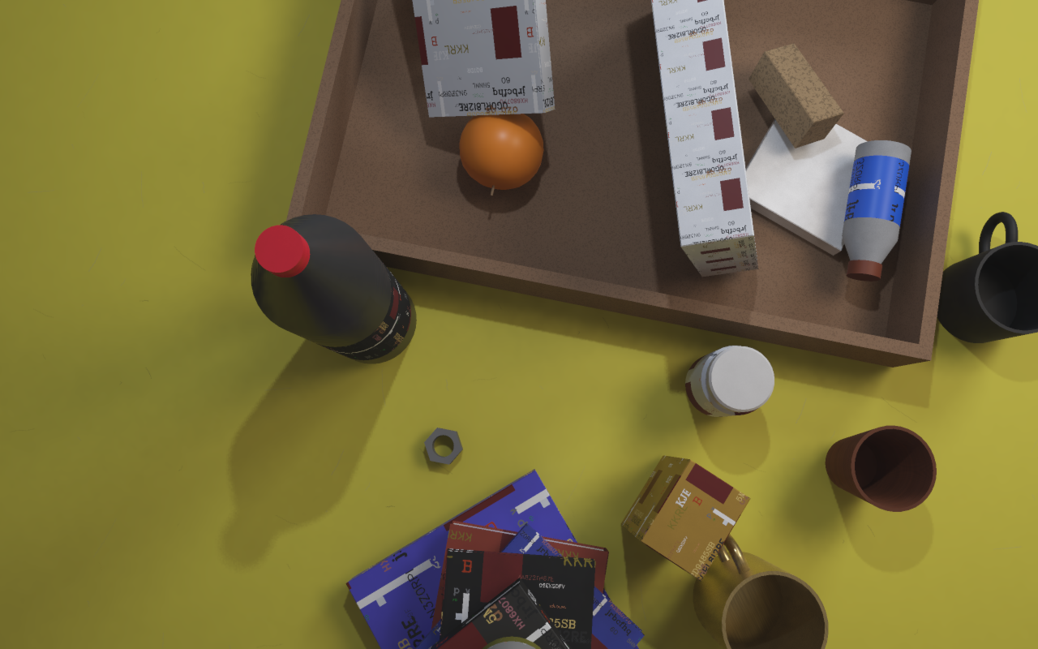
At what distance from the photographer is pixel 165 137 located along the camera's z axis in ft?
2.712

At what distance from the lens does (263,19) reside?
2.769 ft

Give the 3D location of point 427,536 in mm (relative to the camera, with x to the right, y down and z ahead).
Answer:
(-84, 196, 735)

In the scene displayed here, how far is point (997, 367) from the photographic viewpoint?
79.0 cm

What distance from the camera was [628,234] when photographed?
0.807 m

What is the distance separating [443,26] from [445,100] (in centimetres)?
6.6

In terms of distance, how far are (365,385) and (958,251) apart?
0.613 m

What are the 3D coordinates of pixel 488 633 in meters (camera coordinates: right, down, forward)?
(-0.024, 0.248, 0.639)

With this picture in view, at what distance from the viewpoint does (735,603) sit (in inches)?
29.79

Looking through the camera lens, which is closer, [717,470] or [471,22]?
[471,22]

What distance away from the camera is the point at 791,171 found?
0.793 m

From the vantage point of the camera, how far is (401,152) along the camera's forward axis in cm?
82.0

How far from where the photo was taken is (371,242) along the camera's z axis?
2.407 ft

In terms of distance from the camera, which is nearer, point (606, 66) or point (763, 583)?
point (763, 583)

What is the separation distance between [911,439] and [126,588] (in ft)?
2.430

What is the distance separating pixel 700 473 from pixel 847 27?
510 millimetres

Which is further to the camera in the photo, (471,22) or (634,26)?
(634,26)
